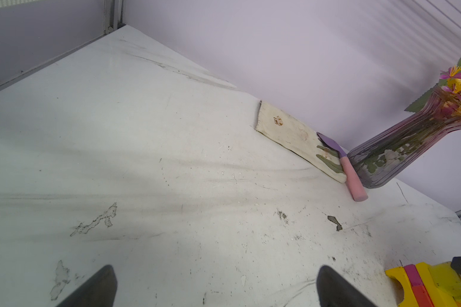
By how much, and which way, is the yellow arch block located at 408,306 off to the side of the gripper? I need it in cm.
right by 28.7
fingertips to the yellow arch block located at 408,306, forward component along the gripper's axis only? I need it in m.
0.113
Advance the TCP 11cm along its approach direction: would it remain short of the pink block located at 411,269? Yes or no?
yes
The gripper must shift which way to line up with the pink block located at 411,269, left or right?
right
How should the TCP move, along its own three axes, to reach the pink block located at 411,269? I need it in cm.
right by 30.5, then down by 19.2, then forward by 14.7
